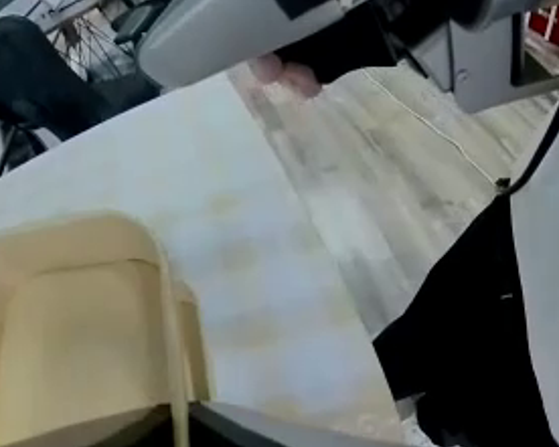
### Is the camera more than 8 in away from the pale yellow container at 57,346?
no

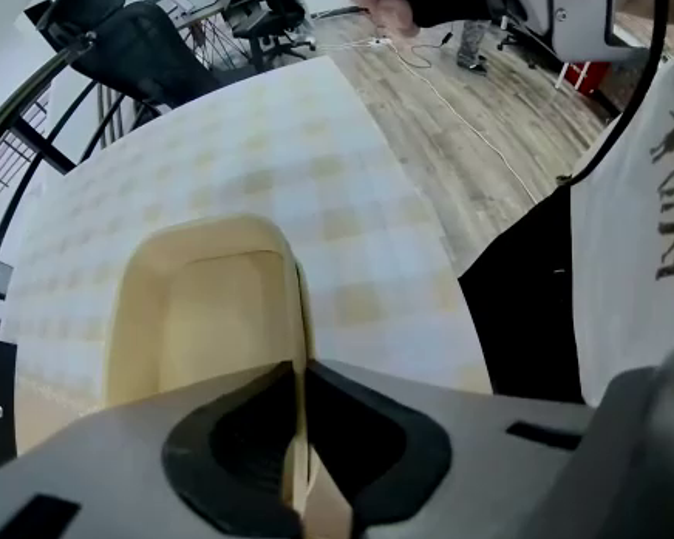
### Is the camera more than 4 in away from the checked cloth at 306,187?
yes

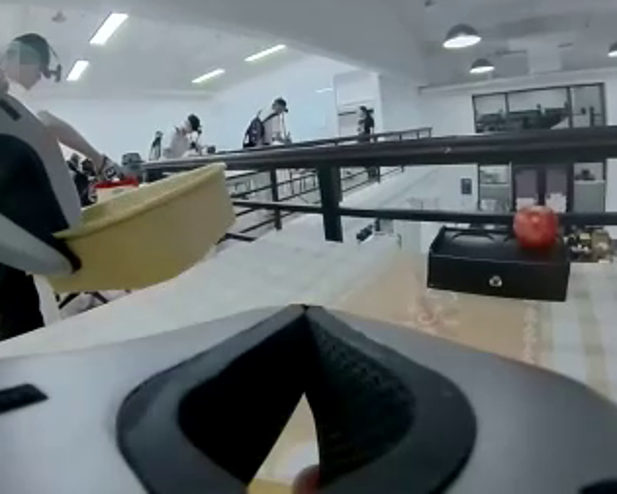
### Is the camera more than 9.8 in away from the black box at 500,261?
yes

